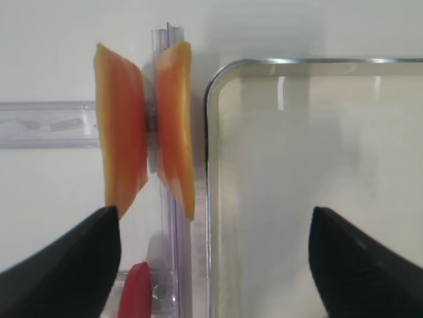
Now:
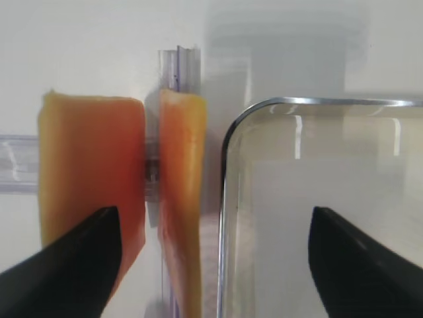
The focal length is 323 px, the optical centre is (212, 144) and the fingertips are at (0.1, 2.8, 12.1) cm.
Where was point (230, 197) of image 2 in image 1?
[213, 141]
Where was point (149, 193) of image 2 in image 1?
[150, 142]
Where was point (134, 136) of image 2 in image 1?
[138, 95]
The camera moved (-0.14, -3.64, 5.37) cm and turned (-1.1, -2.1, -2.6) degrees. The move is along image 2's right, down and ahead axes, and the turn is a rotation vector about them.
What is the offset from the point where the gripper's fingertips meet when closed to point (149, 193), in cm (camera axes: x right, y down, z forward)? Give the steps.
Same point in image 1: (150, 142)
Lens distortion: small
Corrected for the turn = (150, 142) rotated by (1.1, 2.1, 2.6) degrees = (162, 133)
Shift in y = 133 - 193 = -60 px
Pixels from centre = 133 - 144 = -11 px
Depth = (focal length * move down - pixels from centre * move ahead) / shift = (323 * (-3.64) - (-11) * 5.37) / (-60) = (-1175.72 - (-59.07)) / (-60) = -1116.65 / (-60) = 18.6 cm
Right of the camera = (x - centre x) * depth / focal length = (149 - 212) * 18.6 / 323 = -3.6 cm
Down from the camera = (y - centre y) * depth / focal length = (193 - 144) * 18.6 / 323 = 2.8 cm
Offset = (right, down, depth) - fingertips = (-3.6, 2.8, 18.6) - (0.1, 2.8, 12.1) = (-3.7, 0.0, 6.5) cm
Between the fingers? no
